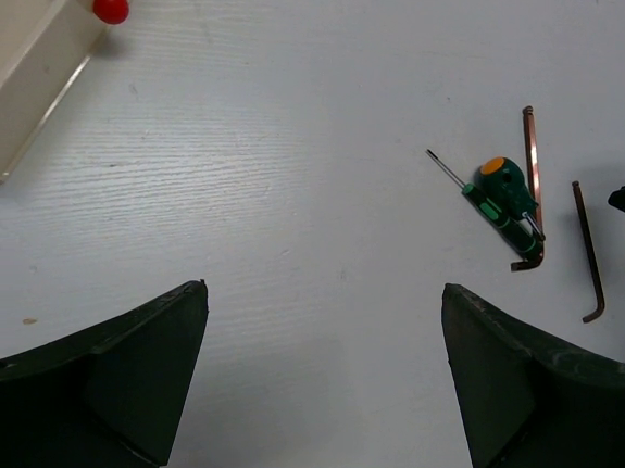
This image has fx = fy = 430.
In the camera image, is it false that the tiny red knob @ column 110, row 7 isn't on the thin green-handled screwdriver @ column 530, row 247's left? Yes
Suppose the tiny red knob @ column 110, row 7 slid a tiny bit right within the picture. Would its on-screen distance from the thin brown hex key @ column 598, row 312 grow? No
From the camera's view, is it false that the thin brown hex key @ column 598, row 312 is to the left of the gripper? Yes
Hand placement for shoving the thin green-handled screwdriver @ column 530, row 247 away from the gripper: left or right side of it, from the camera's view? Left
